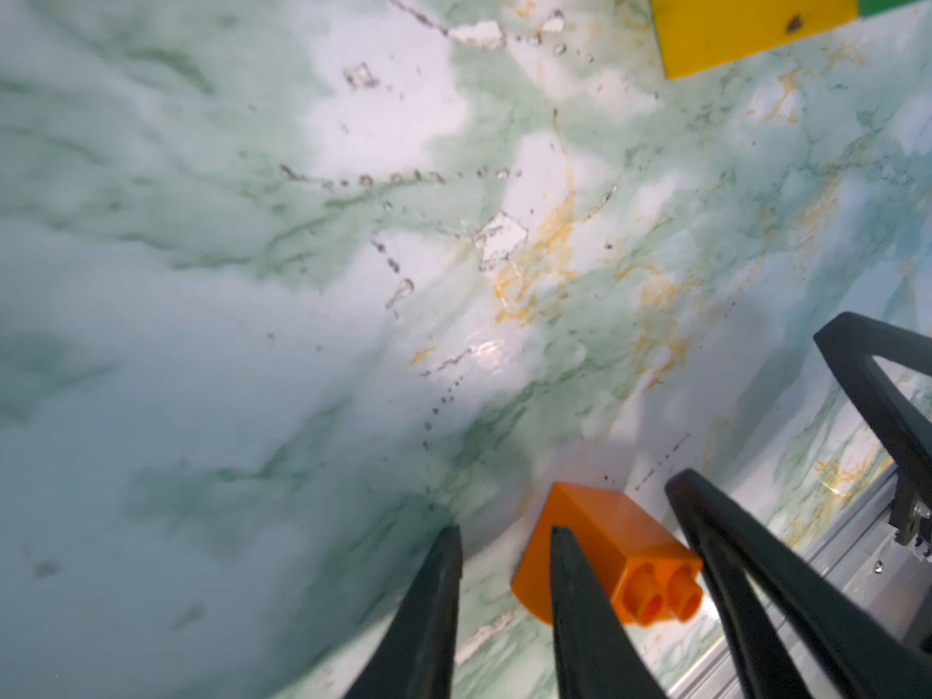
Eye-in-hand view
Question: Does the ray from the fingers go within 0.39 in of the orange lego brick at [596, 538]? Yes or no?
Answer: no

